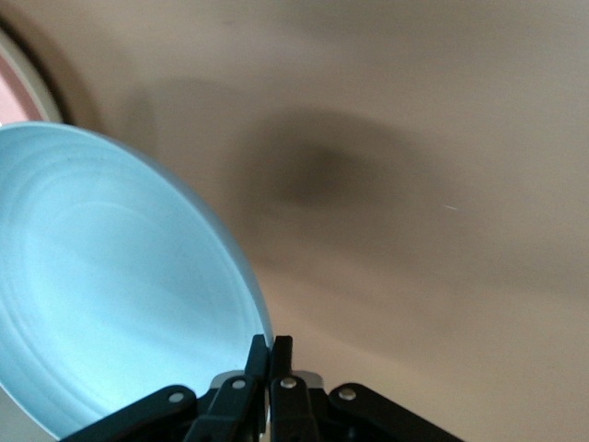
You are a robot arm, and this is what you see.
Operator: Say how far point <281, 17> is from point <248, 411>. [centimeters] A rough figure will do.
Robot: 20cm
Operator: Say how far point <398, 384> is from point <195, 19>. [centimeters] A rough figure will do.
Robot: 34cm
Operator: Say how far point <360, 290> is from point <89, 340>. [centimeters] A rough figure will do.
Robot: 19cm
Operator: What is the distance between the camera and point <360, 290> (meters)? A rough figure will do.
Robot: 0.29m
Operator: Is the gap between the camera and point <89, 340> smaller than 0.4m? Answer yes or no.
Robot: yes
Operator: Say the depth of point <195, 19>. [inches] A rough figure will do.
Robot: 9in
